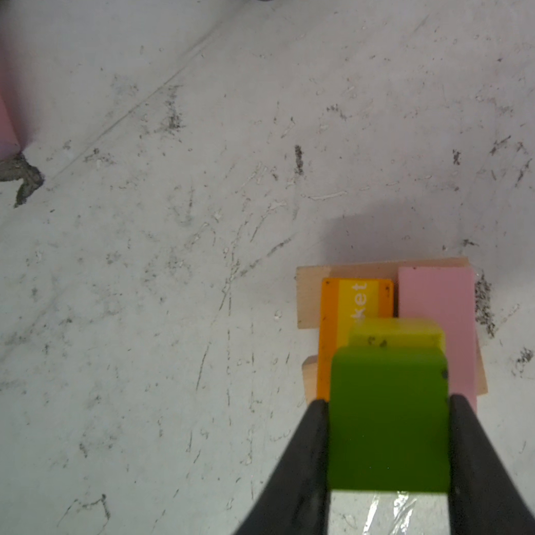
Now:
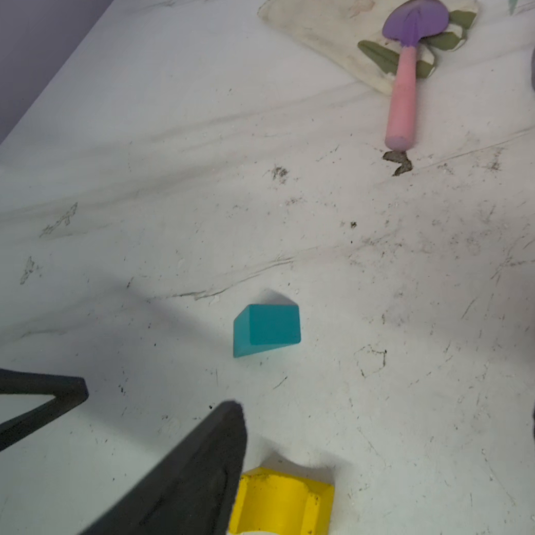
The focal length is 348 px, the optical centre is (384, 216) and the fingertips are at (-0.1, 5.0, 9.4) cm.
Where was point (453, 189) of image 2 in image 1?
[121, 188]
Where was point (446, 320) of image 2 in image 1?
[176, 403]
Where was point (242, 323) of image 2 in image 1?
out of view
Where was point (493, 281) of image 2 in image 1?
[223, 311]
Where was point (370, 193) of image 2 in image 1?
out of view
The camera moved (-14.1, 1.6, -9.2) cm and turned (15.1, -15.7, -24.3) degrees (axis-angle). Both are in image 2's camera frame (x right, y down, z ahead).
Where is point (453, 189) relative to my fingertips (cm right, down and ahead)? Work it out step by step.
In image 1: (121, 188)
Lens distortion: small
Corrected for the turn = (121, 188) rotated by (-15.1, 15.7, 24.3) degrees = (260, 204)
Parallax in x = 260 − 453 = -193 px
Pixels from centre = 260 − 384 = -124 px
Depth = (focal length × move right − pixels from centre × move ahead) / parallax = (348 × (-14.1) − (-124) × (-9.2)) / (-193) = (-4906.8 − 1140.8) / (-193) = -6047.6 / (-193) = 31.3 cm
Right of the camera = (x − centre x) × depth / focal length = (453 − 384) × 31.3 / 348 = 6.2 cm
Down from the camera = (y − centre y) × depth / focal length = (189 − 216) × 31.3 / 348 = -2.4 cm
Offset = (right, down, depth) − fingertips = (6.2, -2.4, 31.3) − (-0.1, 5.0, 9.4) = (6.3, -7.4, 21.9) cm
Between the fingers? no
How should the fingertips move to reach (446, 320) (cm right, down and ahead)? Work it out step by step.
In image 1: (176, 403)
Lens distortion: small
Corrected for the turn = (176, 403) rotated by (-15.1, 15.7, 24.3) degrees = (194, 408)
Parallax in x = 194 − 446 = -252 px
Pixels from centre = 194 − 384 = -190 px
Depth = (focal length × move right − pixels from centre × move ahead) / parallax = (348 × (-14.1) − (-190) × (-9.2)) / (-252) = (-4906.8 − 1748) / (-252) = -6654.8 / (-252) = 26.4 cm
Right of the camera ≈ 4.7 cm
Down from the camera ≈ 7.4 cm
Offset = (right, down, depth) − fingertips = (4.7, 7.4, 26.4) − (-0.1, 5.0, 9.4) = (4.8, 2.4, 17.0) cm
Between the fingers? no
